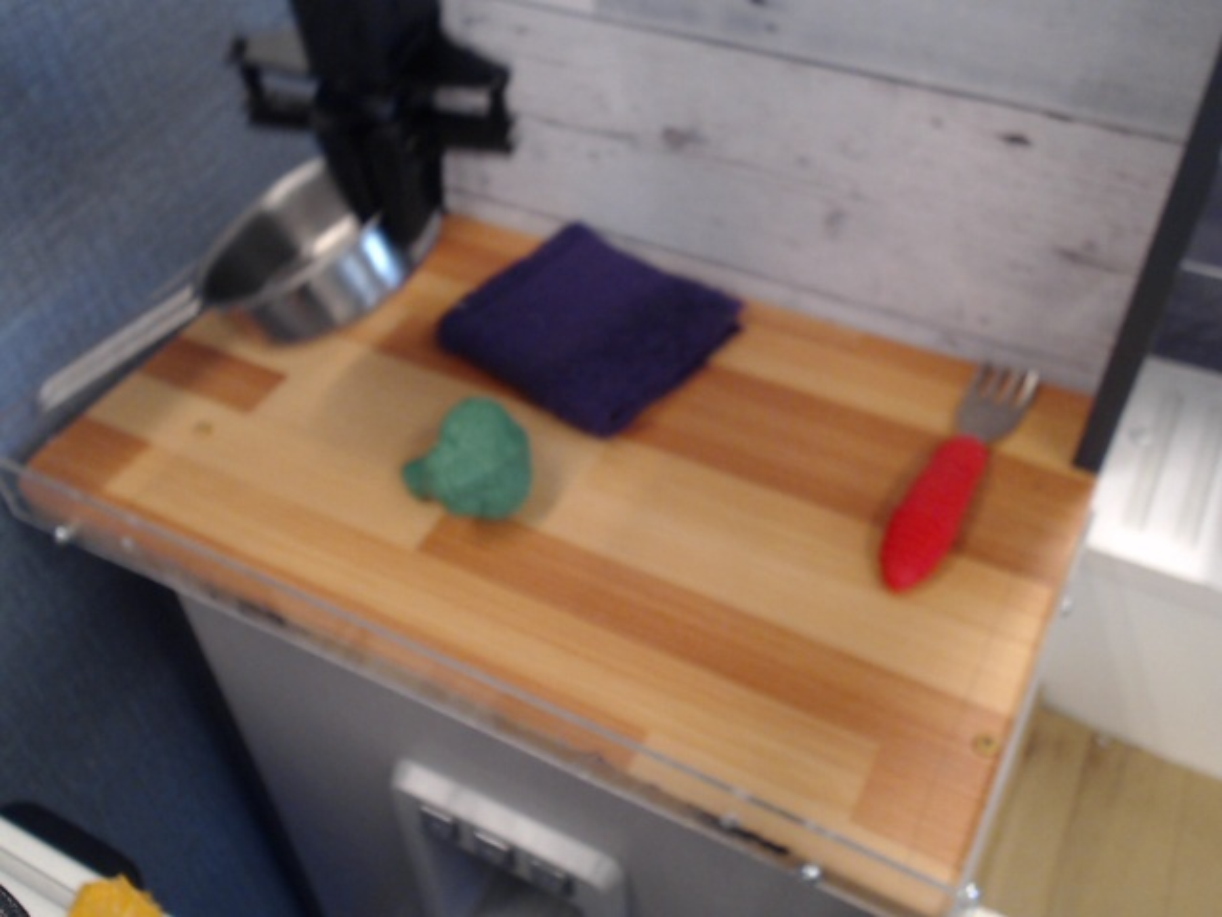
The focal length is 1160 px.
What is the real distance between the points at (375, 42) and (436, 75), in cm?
2.1
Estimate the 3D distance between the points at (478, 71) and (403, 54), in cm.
2.7
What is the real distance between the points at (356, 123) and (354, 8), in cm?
5.1
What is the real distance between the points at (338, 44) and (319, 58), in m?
0.010
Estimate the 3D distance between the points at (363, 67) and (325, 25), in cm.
1.7
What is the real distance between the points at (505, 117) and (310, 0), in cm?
6.8
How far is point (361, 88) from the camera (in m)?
0.372
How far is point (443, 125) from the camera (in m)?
0.384
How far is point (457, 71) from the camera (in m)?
0.370
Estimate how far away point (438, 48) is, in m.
0.380
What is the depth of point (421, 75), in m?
0.371
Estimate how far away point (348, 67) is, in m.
0.369
